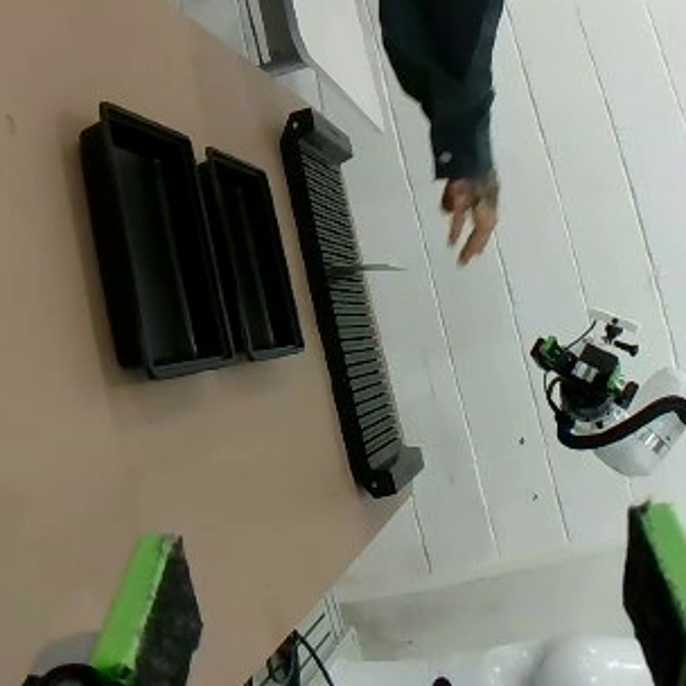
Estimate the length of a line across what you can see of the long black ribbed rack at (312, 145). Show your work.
Physical size: about 46.7 cm
Edge pixels: (305, 112), (393, 492)
Apparent size = sqrt((393 - 305)^2 + (492 - 112)^2) = 390 px
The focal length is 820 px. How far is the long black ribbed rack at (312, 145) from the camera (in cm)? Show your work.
Distance = focal length * physical size / apparent size = 820 * 46.7 / 390 = 98.2 cm
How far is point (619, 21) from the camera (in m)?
2.101
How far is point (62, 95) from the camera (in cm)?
50.6
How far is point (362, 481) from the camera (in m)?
0.925
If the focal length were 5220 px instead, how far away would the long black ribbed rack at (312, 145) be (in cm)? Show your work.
Distance = focal length * physical size / apparent size = 5220 * 46.7 / 390 = 625.1 cm
